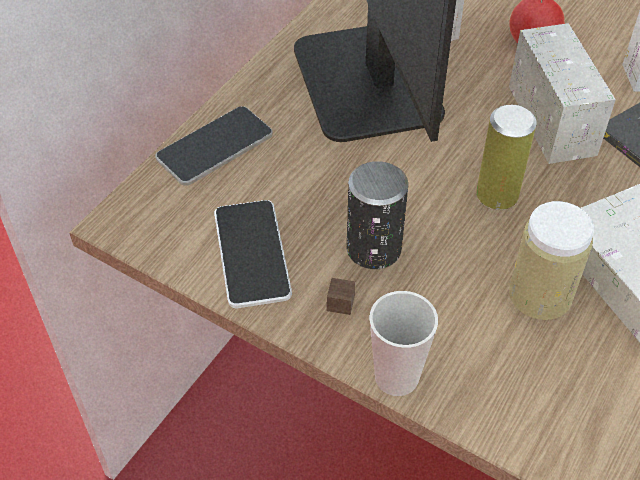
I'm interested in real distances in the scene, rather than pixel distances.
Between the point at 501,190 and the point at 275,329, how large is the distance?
323 mm

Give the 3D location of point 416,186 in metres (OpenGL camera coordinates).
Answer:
(0.123, 0.068, -1.191)

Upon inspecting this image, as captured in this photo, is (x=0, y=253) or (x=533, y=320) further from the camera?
(x=0, y=253)

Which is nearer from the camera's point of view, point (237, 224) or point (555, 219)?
point (555, 219)

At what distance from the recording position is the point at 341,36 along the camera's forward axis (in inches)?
53.75

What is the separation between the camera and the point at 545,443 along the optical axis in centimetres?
96.4

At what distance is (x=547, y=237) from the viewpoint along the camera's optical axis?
0.969 metres

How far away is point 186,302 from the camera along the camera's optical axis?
1.095m

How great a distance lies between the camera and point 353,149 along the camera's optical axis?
1233 mm

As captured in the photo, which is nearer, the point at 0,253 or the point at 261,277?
the point at 261,277

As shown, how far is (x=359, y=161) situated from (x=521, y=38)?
26.9 centimetres

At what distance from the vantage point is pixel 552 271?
0.986 meters

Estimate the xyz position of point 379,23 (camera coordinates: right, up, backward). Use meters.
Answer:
(0.074, 0.271, -1.173)

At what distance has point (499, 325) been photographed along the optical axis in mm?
1056

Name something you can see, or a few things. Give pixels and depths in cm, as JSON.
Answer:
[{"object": "can", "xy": [376, 214], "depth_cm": 102.5}, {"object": "phone", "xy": [252, 254], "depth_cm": 111.1}]

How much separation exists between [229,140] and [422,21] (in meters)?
0.343

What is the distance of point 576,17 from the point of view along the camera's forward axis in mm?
1408

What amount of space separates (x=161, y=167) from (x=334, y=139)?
229mm
